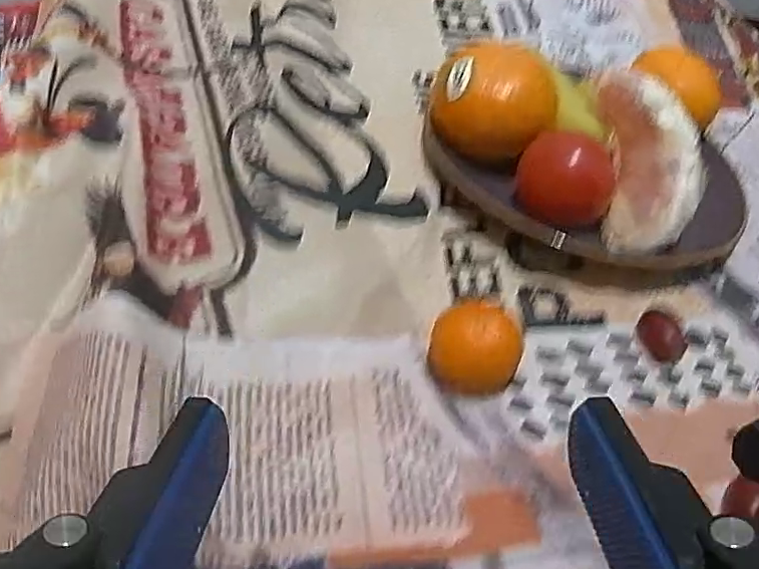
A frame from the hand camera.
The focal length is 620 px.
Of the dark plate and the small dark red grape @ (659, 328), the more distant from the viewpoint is the dark plate.
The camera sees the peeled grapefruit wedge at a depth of 29.0 centimeters.
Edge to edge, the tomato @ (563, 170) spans 4.7 centimeters.
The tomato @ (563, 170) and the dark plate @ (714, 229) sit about 10.3 centimeters from each other.
